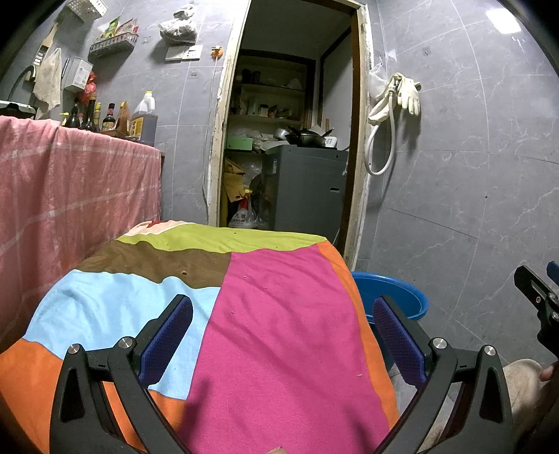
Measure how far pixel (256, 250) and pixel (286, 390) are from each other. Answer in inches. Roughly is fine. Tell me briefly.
Looks like 11 in.

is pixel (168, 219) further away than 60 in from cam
no

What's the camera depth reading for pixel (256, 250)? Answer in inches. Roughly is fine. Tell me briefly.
About 16 in.

